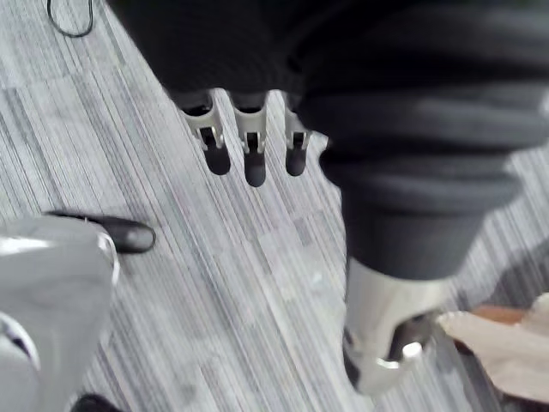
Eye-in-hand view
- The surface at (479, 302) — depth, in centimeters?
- The surface at (479, 302) sits about 74.4 cm away.
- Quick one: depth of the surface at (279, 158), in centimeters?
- Approximately 61.0 cm.
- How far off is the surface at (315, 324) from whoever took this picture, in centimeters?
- About 60.5 cm from the camera.
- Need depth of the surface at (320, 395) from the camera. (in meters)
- About 0.597 m from the camera.
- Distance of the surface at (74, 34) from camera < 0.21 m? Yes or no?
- no
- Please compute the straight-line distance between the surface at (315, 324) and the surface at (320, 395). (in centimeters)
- roughly 15.8 cm
